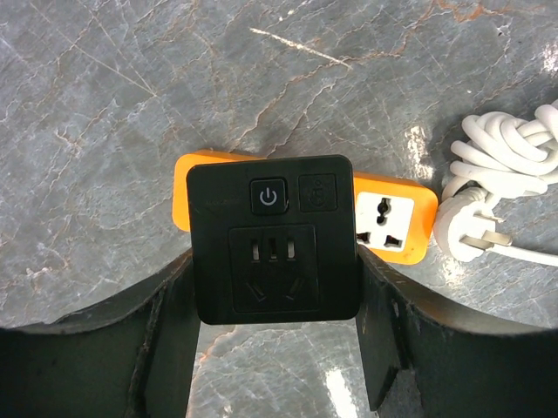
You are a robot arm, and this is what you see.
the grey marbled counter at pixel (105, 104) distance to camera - 9.0 inches
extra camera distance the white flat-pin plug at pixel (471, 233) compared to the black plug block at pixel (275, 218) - 2.7 inches
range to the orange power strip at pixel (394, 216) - 8.0 inches
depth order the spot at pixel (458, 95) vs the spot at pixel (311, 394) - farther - the spot at pixel (311, 394)
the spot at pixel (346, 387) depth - 10.6 inches
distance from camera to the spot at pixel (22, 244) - 10.1 inches
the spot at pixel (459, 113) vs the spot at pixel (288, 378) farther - the spot at pixel (288, 378)
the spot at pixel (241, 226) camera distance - 4.8 inches
